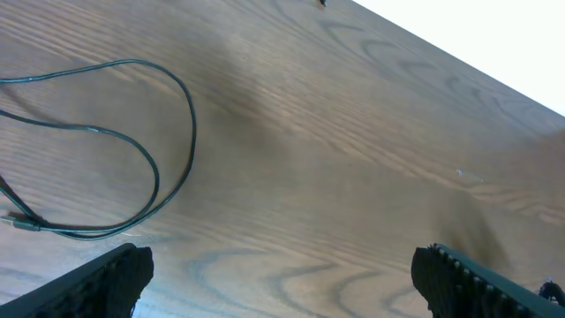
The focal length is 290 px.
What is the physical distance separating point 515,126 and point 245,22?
0.709 m

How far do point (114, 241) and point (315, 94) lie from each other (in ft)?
1.204

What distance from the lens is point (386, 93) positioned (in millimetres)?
567

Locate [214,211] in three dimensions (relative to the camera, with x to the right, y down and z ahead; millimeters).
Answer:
(-92, 69, 381)

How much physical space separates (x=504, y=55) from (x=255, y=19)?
1.958 feet

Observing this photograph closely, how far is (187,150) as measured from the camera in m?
0.387

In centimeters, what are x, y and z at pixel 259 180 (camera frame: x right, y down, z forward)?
(-3.7, 3.0, 41.6)

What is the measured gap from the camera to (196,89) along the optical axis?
16.31 inches

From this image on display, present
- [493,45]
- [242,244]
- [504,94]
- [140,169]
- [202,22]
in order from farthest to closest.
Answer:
1. [504,94]
2. [493,45]
3. [202,22]
4. [242,244]
5. [140,169]

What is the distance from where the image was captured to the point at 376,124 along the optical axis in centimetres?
53.5

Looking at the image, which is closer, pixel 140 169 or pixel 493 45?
pixel 140 169

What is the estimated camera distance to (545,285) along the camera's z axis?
1.185 ft

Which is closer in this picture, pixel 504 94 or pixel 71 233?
pixel 71 233

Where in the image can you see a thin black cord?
(192, 107)

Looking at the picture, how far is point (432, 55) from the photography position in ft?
2.169

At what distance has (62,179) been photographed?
0.323 m

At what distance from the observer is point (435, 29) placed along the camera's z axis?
635mm

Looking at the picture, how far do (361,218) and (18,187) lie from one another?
0.449 meters
